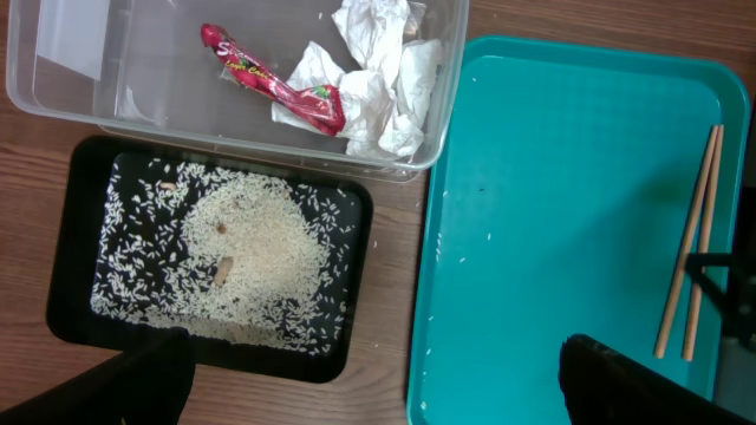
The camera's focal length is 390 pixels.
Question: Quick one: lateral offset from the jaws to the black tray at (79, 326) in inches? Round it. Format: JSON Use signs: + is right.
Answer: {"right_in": -12}

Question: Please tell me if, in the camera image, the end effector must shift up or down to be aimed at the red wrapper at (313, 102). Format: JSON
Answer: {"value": "up"}

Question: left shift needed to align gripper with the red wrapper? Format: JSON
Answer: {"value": true}

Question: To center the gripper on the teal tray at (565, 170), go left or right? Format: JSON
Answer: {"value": "right"}

